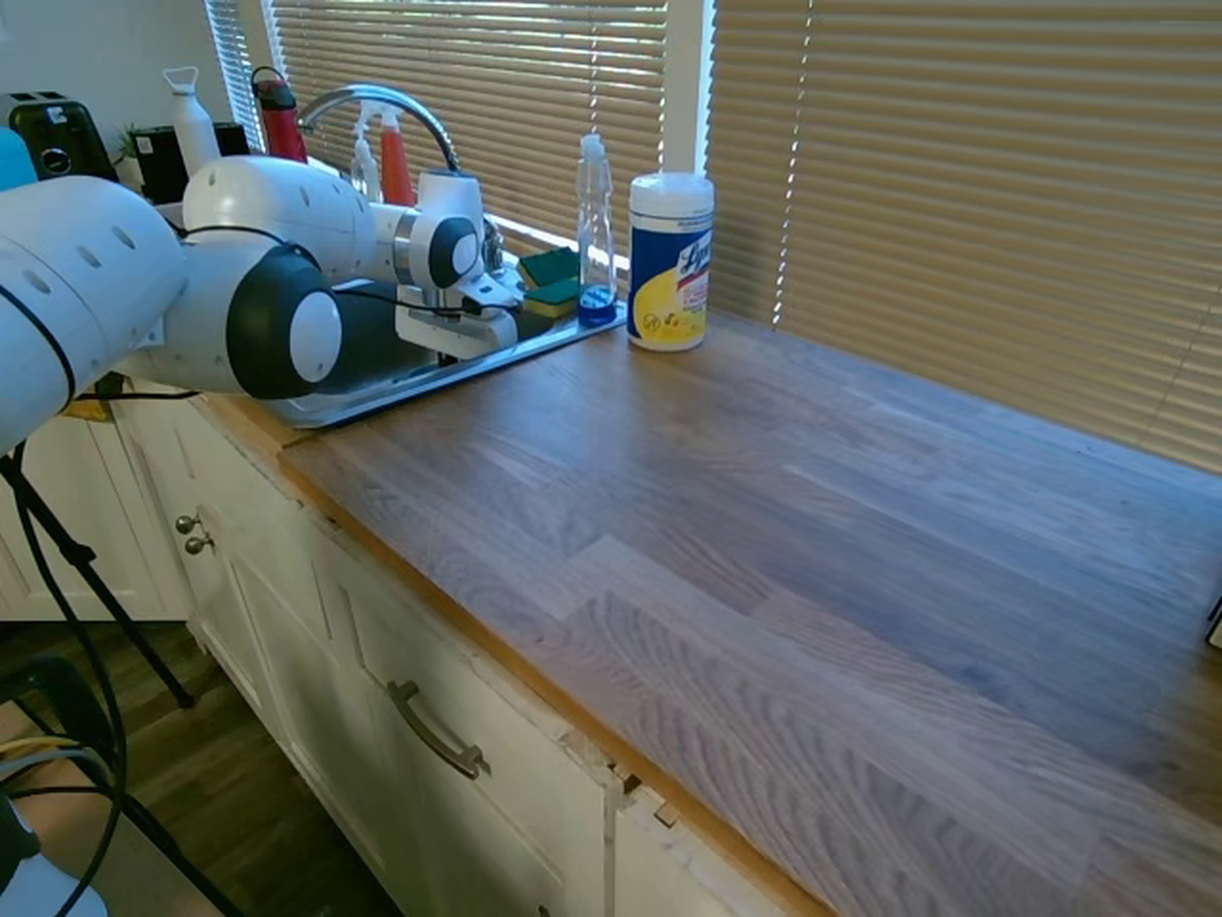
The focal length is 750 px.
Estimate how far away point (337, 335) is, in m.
0.58
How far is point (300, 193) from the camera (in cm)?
60.3
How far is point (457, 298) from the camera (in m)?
1.00
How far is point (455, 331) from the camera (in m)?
1.05
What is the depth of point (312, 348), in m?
0.55
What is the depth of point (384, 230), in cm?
88.4
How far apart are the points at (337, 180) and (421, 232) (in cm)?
21.5
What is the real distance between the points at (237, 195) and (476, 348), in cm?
48.8
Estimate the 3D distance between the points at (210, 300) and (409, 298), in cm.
56.8
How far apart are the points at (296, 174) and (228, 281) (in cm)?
14.1
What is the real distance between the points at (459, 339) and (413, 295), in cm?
9.4
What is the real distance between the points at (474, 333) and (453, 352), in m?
0.05
